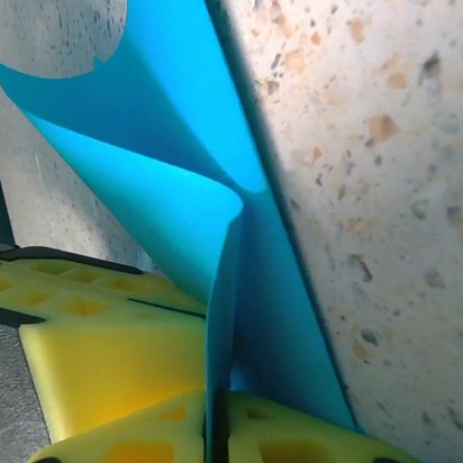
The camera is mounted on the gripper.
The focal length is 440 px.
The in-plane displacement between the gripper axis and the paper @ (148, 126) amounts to 1.5 centimetres left and 5.4 centimetres up.
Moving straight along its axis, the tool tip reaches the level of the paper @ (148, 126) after 2.9 centimetres.
